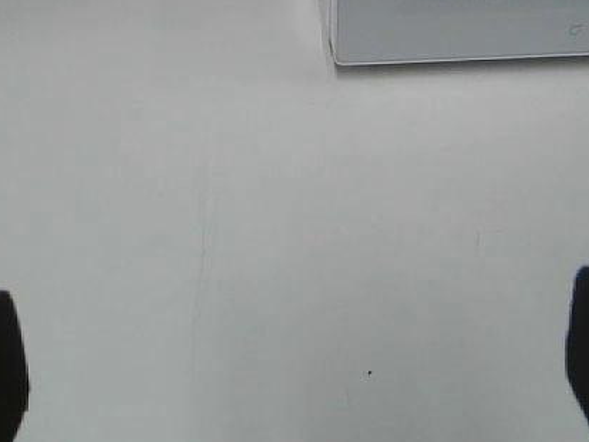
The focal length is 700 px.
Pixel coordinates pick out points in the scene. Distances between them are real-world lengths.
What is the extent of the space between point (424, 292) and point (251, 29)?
0.896 ft

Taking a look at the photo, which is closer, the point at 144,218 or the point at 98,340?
the point at 98,340

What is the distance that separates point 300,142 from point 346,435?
8.02 inches

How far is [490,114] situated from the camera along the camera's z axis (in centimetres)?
49.8

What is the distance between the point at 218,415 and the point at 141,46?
314 millimetres

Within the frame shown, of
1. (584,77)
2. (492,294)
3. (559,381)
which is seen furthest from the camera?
(584,77)

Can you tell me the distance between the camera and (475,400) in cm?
37.6

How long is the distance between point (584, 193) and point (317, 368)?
0.209 metres

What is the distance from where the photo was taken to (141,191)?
0.466m

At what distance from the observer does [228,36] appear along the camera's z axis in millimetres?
561

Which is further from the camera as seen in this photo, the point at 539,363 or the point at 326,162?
the point at 326,162

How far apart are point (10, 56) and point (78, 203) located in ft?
0.569

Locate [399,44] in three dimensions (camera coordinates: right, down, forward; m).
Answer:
(0.076, -0.128, 0.499)

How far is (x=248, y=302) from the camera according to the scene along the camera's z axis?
0.414 m

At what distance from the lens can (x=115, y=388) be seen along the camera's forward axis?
0.385 meters

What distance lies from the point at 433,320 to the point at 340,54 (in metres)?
0.210

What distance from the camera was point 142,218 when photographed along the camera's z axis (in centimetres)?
45.2

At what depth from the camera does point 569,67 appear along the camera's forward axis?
0.523 meters

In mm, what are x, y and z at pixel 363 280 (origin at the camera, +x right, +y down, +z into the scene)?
(41, 35, 421)

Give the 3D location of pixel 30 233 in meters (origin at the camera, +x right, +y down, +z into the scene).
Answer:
(-0.166, 0.008, 0.448)

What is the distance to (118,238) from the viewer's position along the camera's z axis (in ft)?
1.456

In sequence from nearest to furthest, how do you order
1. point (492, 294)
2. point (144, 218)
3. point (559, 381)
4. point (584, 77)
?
1. point (559, 381)
2. point (492, 294)
3. point (144, 218)
4. point (584, 77)

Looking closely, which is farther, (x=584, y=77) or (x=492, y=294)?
(x=584, y=77)
